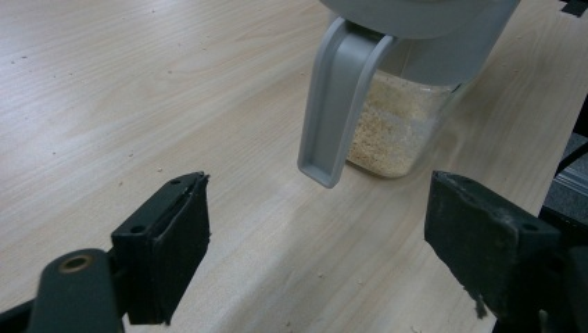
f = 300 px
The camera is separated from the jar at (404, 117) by 14.8 cm.
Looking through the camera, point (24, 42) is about 25.8 cm away.
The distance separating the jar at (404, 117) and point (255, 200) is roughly 9.0 cm.
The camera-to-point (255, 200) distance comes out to 17.0 cm.
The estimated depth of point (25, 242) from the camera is 14.8 cm.
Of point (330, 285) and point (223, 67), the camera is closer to point (330, 285).
